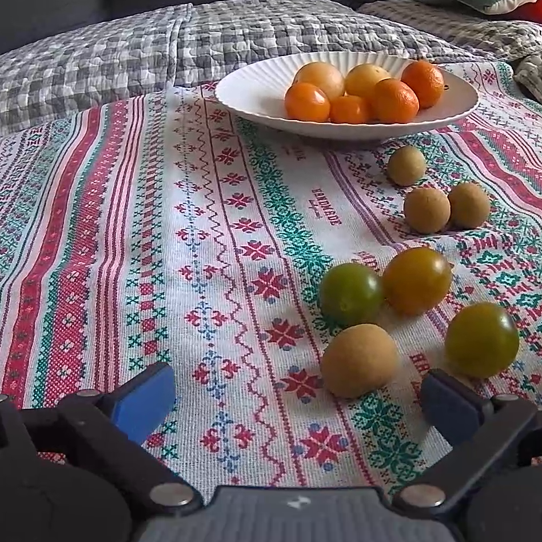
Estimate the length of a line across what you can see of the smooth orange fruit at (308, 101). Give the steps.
True size: about 3.2 cm
Edges: (284, 100), (329, 103)
Size in pixels = sqrt((329 - 284)^2 + (103 - 100)^2) = 45 px
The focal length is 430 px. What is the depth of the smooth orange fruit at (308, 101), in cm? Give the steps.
Distance = focal length * true size / size in pixels = 430 * 3.2 / 45 = 30.6 cm
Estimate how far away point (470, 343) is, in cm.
14.8
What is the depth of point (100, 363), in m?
0.163
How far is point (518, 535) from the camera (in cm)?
4.6
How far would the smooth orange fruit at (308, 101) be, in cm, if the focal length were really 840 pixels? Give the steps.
Distance = focal length * true size / size in pixels = 840 * 3.2 / 45 = 59.7 cm
